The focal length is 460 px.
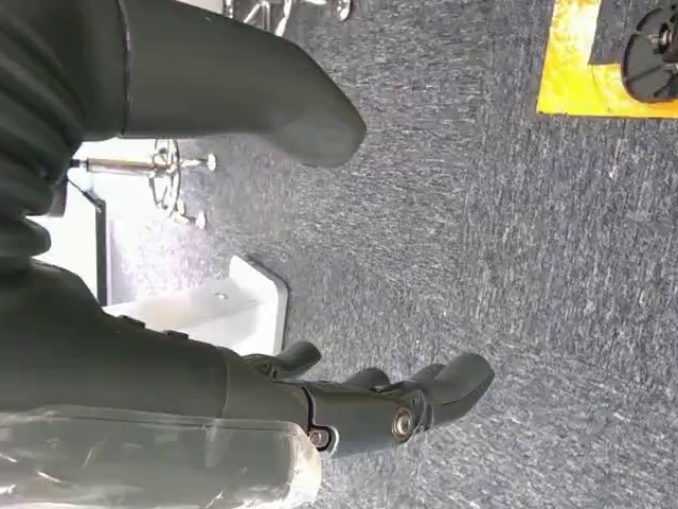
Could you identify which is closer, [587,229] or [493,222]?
[587,229]

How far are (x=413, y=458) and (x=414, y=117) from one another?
0.617m

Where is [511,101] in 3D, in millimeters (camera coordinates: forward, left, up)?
(643, -248, 220)

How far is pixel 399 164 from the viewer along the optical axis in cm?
82.5

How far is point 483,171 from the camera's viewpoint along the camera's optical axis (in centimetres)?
68.8

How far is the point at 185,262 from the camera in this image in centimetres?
169.0

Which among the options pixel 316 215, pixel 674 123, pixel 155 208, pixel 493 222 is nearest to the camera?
pixel 674 123

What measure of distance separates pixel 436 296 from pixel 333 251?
11.59 inches

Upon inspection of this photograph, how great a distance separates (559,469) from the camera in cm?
61.1

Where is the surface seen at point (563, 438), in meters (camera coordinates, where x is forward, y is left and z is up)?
(0.606, -0.308, -0.253)

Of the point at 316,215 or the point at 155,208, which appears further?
the point at 155,208

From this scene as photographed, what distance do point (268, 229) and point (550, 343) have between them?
78.1 centimetres

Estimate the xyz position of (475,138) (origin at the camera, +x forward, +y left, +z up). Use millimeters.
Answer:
(696, -211, 179)

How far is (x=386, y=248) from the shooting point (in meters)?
0.867

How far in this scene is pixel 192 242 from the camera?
5.342 feet

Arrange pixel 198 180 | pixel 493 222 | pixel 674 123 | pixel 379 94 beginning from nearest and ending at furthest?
pixel 674 123 < pixel 493 222 < pixel 379 94 < pixel 198 180

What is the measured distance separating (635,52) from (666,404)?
406mm

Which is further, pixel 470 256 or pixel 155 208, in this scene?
pixel 155 208

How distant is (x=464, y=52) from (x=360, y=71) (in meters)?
0.251

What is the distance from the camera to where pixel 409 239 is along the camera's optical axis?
81.9 cm

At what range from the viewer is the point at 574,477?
1.948ft

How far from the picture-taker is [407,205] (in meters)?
0.818

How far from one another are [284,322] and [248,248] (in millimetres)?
256
